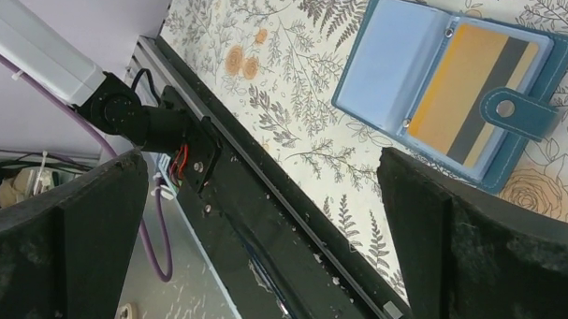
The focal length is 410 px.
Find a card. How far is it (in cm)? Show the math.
Pixel: (487, 59)
Edge pixels: (436, 150), (502, 32)
Apparent size = √((502 - 436)² + (150 - 32)²) = 135 px
Physical size ≈ 8.6 cm
Depth = focal length × physical size / apparent size = 410 × 8.6 / 135 = 26.1 cm
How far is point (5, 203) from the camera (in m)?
1.359
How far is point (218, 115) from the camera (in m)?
0.527
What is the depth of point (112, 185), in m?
0.116
